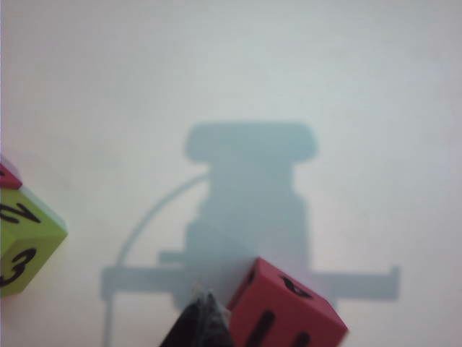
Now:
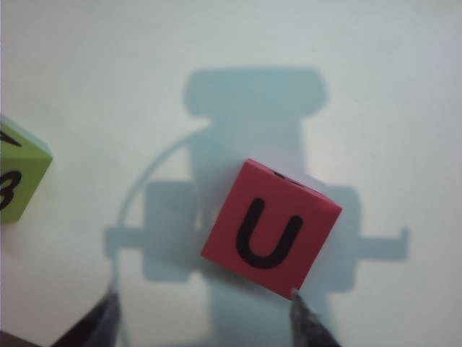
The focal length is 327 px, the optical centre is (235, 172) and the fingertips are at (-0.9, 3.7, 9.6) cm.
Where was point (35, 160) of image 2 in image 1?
[50, 237]
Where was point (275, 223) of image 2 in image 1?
[283, 338]
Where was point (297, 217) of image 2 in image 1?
[305, 333]
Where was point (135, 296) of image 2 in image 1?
out of view
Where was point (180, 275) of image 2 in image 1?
out of view
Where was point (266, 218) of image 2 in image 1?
[275, 332]
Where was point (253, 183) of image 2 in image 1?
[263, 295]
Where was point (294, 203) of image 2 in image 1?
[303, 320]
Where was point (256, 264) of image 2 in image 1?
out of view
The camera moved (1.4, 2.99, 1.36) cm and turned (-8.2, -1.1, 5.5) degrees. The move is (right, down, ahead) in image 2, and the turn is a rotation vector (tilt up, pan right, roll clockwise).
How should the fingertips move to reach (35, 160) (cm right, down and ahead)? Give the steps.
Match in image 1: (50, 237)
Lens distortion: small
Corrected for the turn = (50, 237) rotated by (8.2, 1.1, -5.5) degrees = (67, 206)
Parallax in y = 206 − 160 = 46 px
Pixels from centre = 206 − 172 = 34 px
Depth = (focal length × move down − pixels from centre × move ahead) ÷ parallax = (327 × 2.99 − 34 × 1.36) ÷ 46 = (977.73 − 46.24) ÷ 46 = 931.49 ÷ 46 = 20.2 cm
Right of the camera = (x − centre x) × depth ÷ focal length = (35 − 235) × 20.2 ÷ 327 = -12.4 cm
Down from the camera = (y − centre y) × depth ÷ focal length = (160 − 172) × 20.2 ÷ 327 = -0.7 cm
From the fingertips = (right, down, depth) − fingertips = (-12.4, -0.7, 20.2) − (-0.9, 3.7, 9.6) = (-11.5, -4.4, 10.6) cm
Between the fingers? no
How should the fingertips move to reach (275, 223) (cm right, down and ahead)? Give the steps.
Match in image 1: (283, 338)
Lens distortion: small
Corrected for the turn = (283, 338) rotated by (8.2, 1.1, -5.5) degrees = (299, 278)
Parallax in y = 278 − 223 = 55 px
Pixels from centre = 278 − 172 = 106 px
Depth = (focal length × move down − pixels from centre × move ahead) ÷ parallax = (327 × 2.99 − 106 × 1.36) ÷ 55 = (977.73 − 144.16) ÷ 55 = 833.57 ÷ 55 = 15.2 cm
Right of the camera = (x − centre x) × depth ÷ focal length = (275 − 235) × 15.2 ÷ 327 = 1.9 cm
Down from the camera = (y − centre y) × depth ÷ focal length = (223 − 172) × 15.2 ÷ 327 = 2.4 cm
From the fingertips = (right, down, depth) − fingertips = (1.9, 2.4, 15.2) − (-0.9, 3.7, 9.6) = (2.8, -1.3, 5.6) cm
Between the fingers? no
